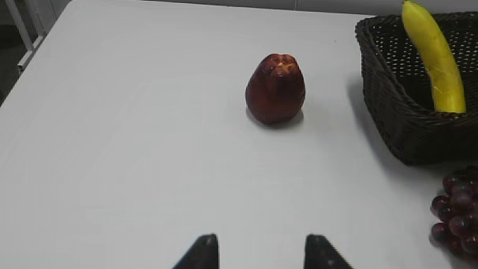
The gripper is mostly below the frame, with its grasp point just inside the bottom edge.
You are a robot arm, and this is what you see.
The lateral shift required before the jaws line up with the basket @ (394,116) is 141 millimeters right.
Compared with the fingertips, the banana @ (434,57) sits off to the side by 191 millimeters right.
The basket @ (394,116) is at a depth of 399 millimeters.
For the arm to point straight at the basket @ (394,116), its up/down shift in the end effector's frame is 26 millimeters down.
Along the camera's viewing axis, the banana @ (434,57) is 422 millimeters out.
